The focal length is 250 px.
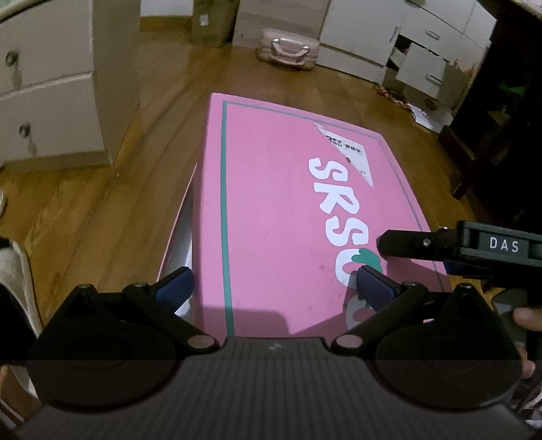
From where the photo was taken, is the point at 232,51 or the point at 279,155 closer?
the point at 279,155

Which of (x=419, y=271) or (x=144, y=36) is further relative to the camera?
(x=144, y=36)

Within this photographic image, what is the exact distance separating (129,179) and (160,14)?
151.0cm

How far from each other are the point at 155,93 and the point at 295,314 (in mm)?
765

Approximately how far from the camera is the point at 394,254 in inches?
6.34

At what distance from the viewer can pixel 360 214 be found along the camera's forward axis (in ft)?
0.600

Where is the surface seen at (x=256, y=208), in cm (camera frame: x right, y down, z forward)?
(-1.1, -0.1, 15.5)

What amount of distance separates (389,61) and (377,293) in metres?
1.414

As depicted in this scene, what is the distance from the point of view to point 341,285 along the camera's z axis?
14.6 cm

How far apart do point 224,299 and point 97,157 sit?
456 mm

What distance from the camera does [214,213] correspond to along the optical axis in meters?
0.144

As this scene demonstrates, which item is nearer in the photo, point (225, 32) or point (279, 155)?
point (279, 155)

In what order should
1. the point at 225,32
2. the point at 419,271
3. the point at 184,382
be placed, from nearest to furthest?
the point at 184,382 → the point at 419,271 → the point at 225,32

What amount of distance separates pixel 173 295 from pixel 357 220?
0.438 ft

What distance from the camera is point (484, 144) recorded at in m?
0.721

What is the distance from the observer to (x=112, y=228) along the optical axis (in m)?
0.351

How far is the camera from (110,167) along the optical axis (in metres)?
0.434

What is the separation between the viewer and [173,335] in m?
0.063

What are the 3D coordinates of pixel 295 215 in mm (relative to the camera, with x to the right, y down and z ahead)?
(14, 3, 162)

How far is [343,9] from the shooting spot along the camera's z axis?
0.905 metres

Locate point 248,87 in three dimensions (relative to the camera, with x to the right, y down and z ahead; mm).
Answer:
(-84, -417, 786)

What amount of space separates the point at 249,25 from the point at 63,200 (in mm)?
1195

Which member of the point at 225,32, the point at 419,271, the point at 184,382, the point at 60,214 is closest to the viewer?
the point at 184,382
